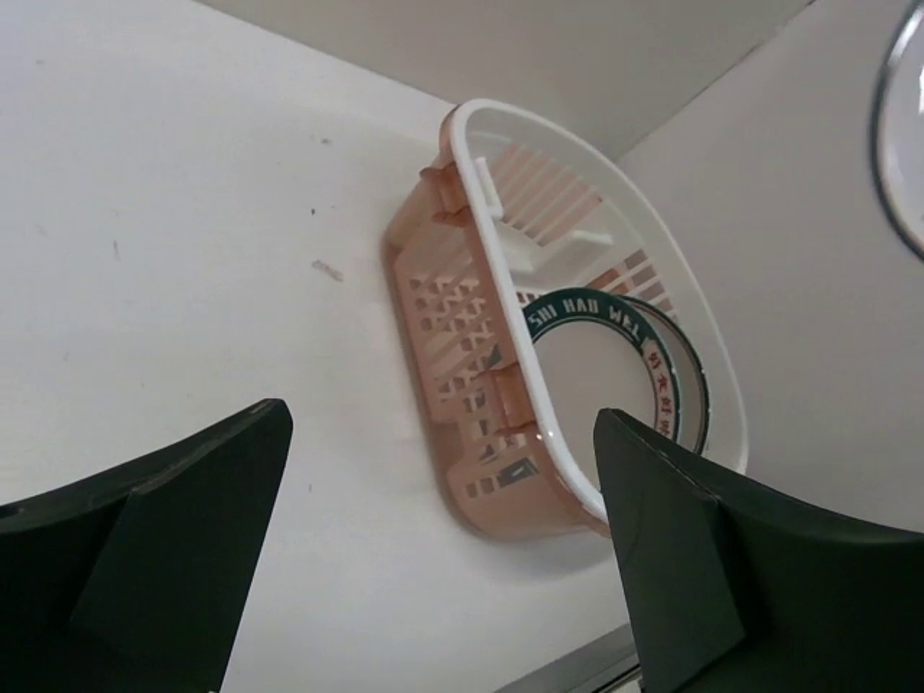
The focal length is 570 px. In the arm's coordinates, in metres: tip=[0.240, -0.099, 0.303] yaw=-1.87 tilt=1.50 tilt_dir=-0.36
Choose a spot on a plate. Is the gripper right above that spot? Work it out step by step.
Plate: at (604, 360)
Spot straight below the gripper: (162, 590)
Error right in the picture: about 0.252 m
Error up in the picture: about 0.188 m
Picture right, in the arm's axes = (cos(yaw), sin(yaw)) = (cos(-1.87), sin(-1.87)) = (-0.295, -0.956)
Picture up, in the arm's axes = (-sin(yaw), cos(yaw)) = (0.956, -0.295)
Move = error right * picture right + error up * picture up = 0.252 * (-0.295, -0.956) + 0.188 * (0.956, -0.295) = (0.105, -0.296) m
Target = tip + move = (0.240, -0.099) + (0.105, -0.296) = (0.345, -0.395) m
Length of the move = sqrt(0.105^2 + (-0.296)^2) = 0.314 m
Lined up (within 0.02 m)? 0.314 >= 0.02, so no
